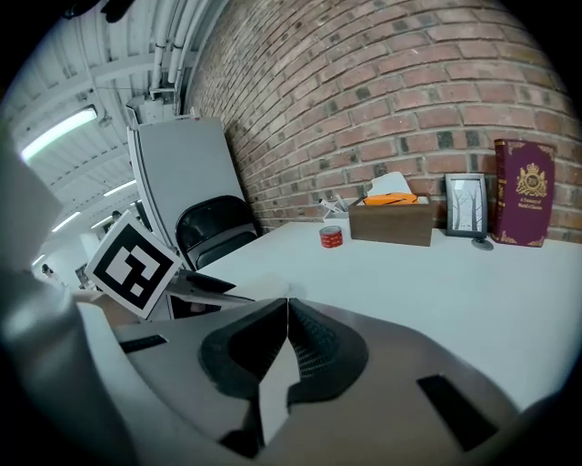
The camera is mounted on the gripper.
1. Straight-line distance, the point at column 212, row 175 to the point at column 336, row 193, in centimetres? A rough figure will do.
69
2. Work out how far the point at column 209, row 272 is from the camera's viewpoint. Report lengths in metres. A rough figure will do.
0.43
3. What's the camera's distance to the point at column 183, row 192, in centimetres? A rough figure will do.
62
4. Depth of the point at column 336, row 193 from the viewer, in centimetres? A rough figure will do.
49
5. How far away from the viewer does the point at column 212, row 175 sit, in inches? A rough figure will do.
28
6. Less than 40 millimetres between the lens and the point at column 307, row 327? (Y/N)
N.
